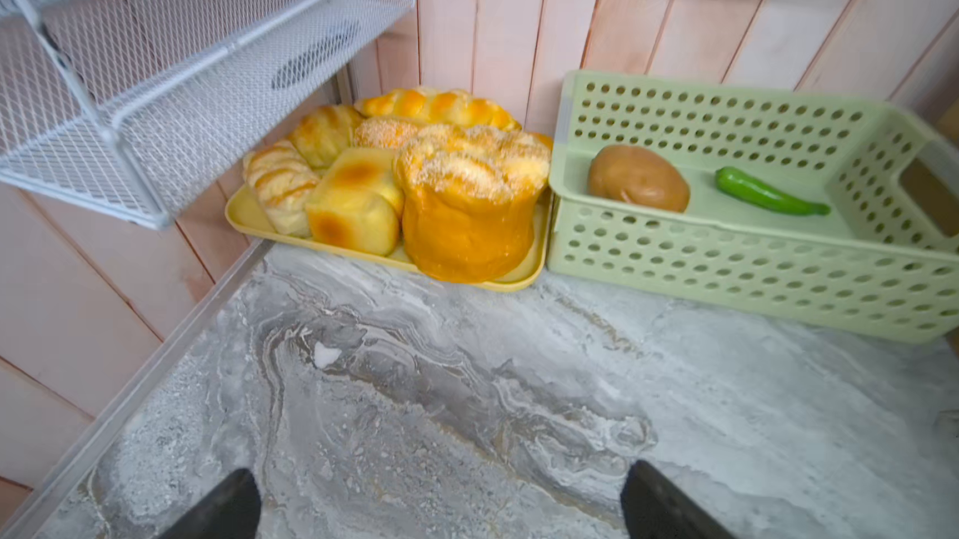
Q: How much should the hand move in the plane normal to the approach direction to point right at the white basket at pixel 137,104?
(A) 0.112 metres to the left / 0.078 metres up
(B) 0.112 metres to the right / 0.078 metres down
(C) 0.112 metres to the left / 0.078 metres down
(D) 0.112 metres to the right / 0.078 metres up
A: A
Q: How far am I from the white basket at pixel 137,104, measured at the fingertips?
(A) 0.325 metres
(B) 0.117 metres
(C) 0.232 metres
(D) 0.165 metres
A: D
